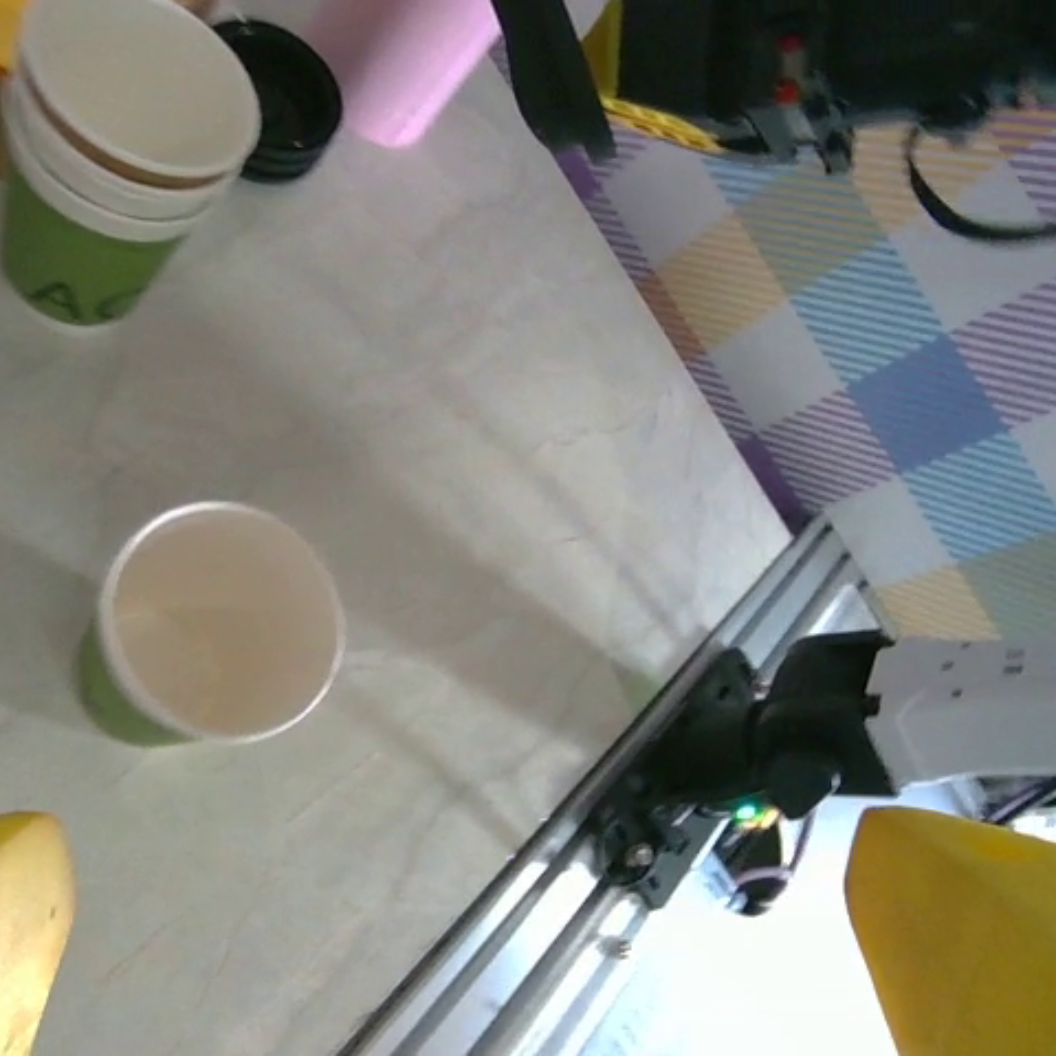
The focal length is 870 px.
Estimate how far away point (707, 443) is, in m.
0.708
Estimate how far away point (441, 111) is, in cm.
65.6
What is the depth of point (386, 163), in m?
0.600
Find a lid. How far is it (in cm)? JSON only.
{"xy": [293, 82], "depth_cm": 51.9}
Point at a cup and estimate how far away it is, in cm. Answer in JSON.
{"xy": [214, 639], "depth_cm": 38.6}
